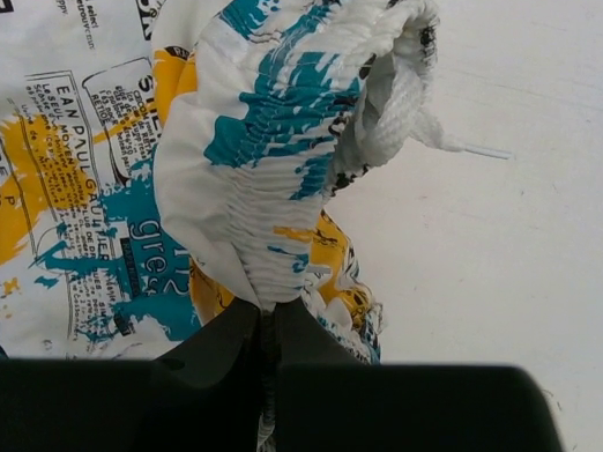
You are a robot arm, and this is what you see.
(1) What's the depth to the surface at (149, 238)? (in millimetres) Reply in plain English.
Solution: 292 millimeters from the camera.
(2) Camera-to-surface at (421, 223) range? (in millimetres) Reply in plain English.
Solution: About 340 millimeters.
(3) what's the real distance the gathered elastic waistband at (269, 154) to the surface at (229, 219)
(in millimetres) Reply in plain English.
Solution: It comes to 20 millimeters.
